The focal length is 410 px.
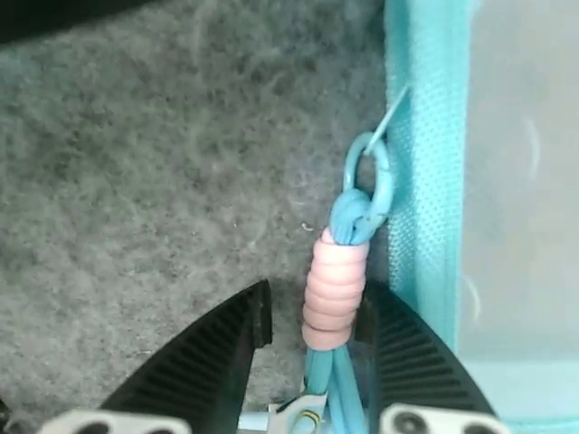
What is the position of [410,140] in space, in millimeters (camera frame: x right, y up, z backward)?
(30, 20, -107)

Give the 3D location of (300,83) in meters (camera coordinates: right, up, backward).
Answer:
(0.001, 0.035, -0.105)

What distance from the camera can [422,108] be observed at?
0.103 meters

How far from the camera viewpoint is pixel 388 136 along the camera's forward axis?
11.2 centimetres

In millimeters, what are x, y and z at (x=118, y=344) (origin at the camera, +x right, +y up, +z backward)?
(-63, -44, -144)

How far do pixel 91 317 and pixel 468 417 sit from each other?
119mm

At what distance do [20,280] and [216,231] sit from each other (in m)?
0.068

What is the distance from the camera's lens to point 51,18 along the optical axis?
0.326ft

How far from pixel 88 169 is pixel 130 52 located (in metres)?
0.035

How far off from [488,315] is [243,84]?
10.8 centimetres

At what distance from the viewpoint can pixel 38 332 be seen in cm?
14.2

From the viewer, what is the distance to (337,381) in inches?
5.06

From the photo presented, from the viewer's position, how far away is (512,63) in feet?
0.337

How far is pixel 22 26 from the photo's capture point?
0.328 feet

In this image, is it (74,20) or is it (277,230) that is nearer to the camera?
(74,20)

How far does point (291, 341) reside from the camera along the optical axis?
0.471 ft

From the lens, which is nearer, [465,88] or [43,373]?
[465,88]

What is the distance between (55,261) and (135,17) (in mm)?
79

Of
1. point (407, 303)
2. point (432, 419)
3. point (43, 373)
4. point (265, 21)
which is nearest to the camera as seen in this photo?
point (432, 419)

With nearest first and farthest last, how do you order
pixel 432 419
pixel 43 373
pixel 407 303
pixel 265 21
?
pixel 432 419 → pixel 265 21 → pixel 407 303 → pixel 43 373

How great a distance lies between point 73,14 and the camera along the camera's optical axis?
0.099 m

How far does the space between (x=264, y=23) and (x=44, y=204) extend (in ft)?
0.270
